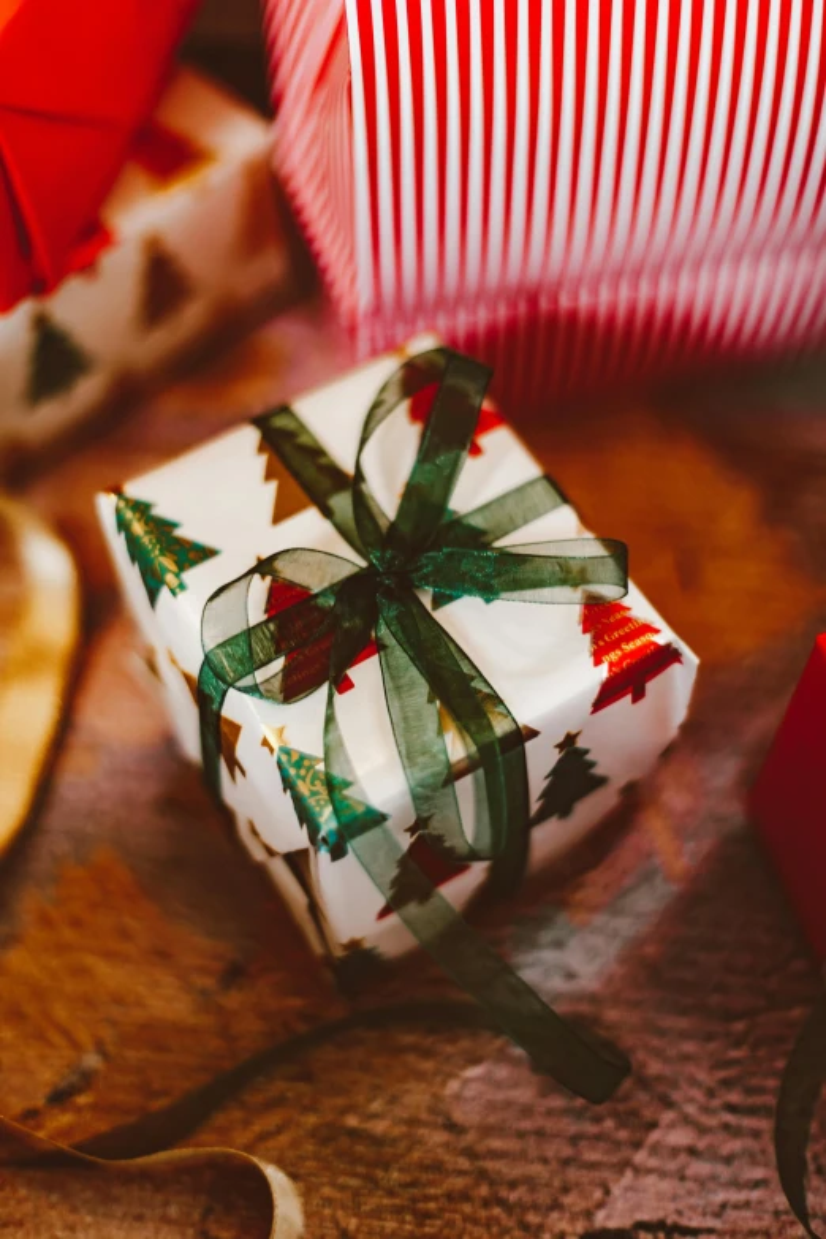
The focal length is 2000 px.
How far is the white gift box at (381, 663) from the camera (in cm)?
35.6
